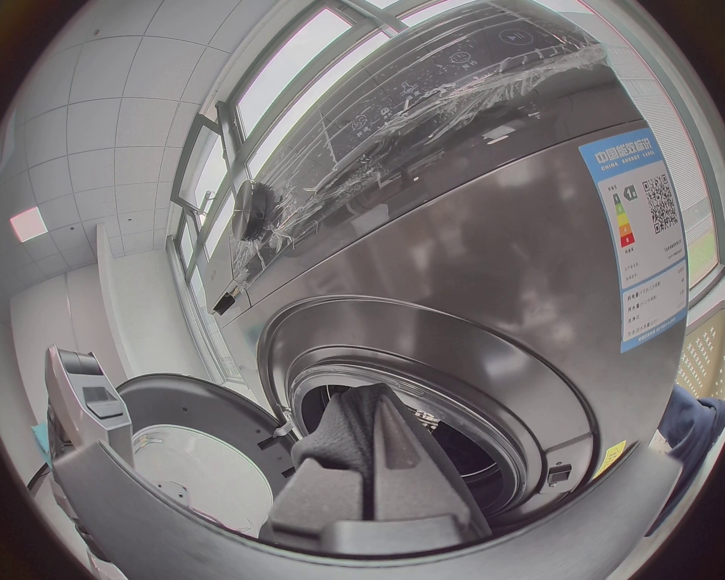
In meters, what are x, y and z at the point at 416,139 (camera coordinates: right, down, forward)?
(0.026, -0.075, 0.081)

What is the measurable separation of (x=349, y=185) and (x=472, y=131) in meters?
0.07

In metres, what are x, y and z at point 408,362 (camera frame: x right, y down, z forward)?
(0.034, 0.054, 0.138)

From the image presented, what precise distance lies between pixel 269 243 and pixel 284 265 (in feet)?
0.08

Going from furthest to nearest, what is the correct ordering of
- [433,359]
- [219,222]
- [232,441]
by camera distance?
[219,222], [232,441], [433,359]

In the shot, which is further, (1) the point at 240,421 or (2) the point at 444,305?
(1) the point at 240,421

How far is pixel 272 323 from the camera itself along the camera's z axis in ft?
0.69

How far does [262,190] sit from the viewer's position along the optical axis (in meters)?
0.15

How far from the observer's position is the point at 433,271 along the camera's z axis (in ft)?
0.33

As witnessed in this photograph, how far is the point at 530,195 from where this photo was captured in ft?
0.22

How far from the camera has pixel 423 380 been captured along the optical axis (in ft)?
0.44

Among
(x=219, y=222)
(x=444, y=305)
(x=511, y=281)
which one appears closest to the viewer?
(x=511, y=281)

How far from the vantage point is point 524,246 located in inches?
2.94

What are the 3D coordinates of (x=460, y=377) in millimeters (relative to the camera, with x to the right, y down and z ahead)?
(67, 60, 119)

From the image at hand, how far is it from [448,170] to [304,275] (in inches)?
4.85

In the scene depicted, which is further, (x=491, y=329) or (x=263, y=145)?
(x=263, y=145)

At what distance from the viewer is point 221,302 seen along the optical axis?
273mm

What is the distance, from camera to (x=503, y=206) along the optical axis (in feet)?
0.24

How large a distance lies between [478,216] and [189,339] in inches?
157.31

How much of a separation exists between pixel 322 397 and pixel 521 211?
0.35 meters

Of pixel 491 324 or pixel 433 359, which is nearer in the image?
pixel 491 324

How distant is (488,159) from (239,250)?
235mm

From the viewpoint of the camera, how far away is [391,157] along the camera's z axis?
90 millimetres
